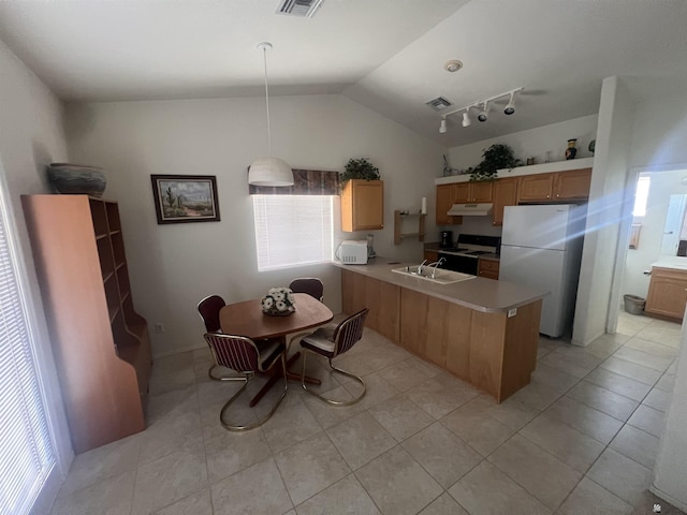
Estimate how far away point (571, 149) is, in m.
3.379
